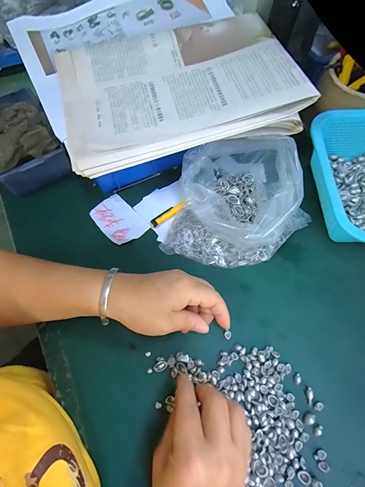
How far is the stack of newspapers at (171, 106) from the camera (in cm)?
32.8
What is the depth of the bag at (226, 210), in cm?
34.4
